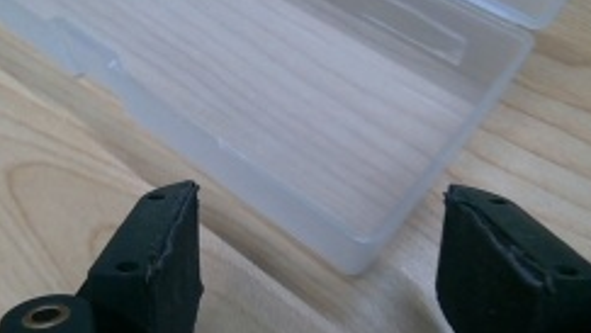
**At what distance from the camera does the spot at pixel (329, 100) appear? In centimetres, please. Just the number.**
14.2

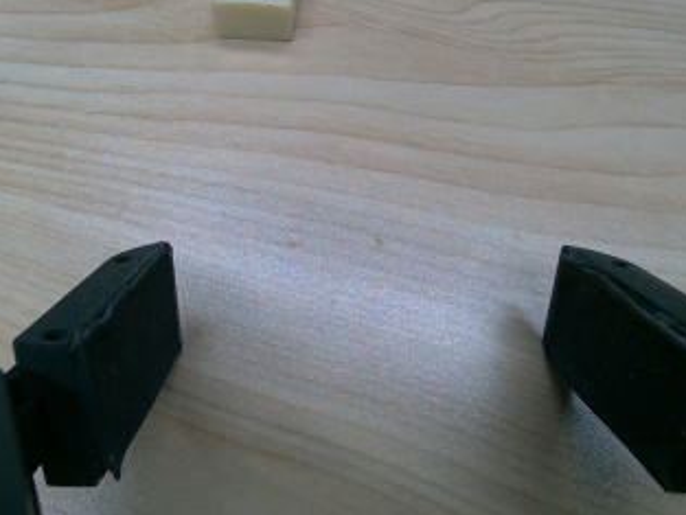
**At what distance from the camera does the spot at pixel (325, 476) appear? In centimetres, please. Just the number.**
9.0

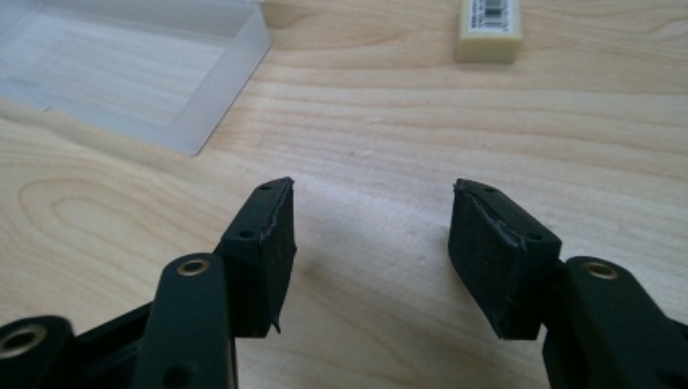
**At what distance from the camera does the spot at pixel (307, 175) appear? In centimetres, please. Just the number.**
13.0

